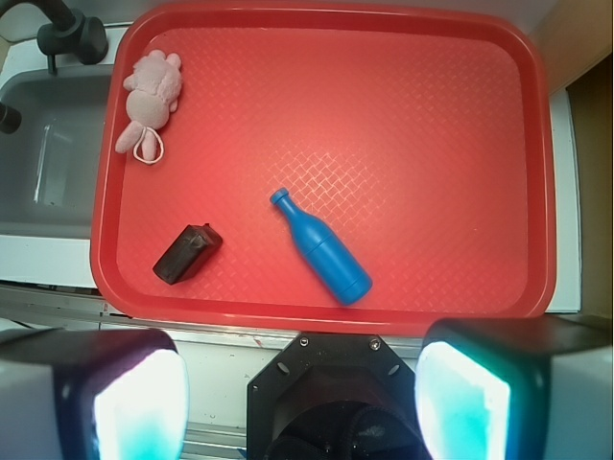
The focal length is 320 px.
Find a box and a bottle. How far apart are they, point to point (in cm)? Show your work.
Box: pixel (187, 253), depth ≈ 25.2 cm
Bottle: pixel (321, 247), depth ≈ 26.8 cm
Gap across the image ≈ 10.9 cm
Depth gap = 26.8 - 25.2 = 1.6 cm
Total distance = sqrt(gap across the image^2 + depth gap^2) = sqrt(10.9^2 + 1.6^2) = 11.0 cm
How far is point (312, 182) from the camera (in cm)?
30.0
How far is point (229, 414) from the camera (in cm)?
28.6
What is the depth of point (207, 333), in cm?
29.1
